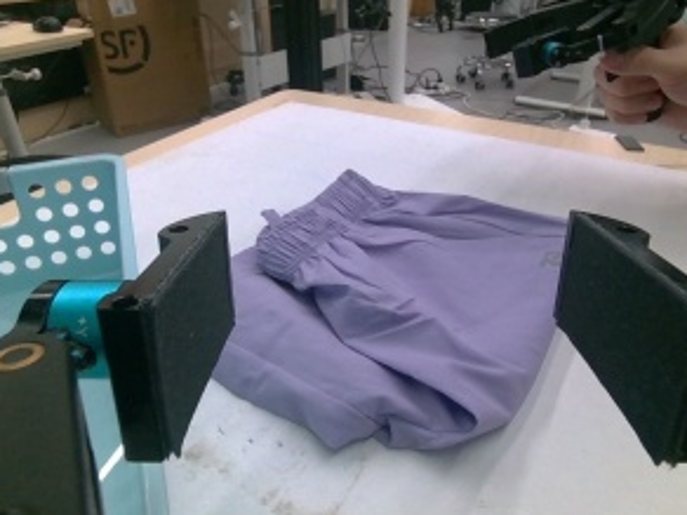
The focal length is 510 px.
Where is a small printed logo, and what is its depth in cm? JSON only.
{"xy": [128, 41], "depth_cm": 233.0}
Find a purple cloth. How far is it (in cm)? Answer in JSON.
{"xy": [389, 339], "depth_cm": 26.5}
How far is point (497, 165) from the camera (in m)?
0.521
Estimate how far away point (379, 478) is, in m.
0.224
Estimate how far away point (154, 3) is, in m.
2.353
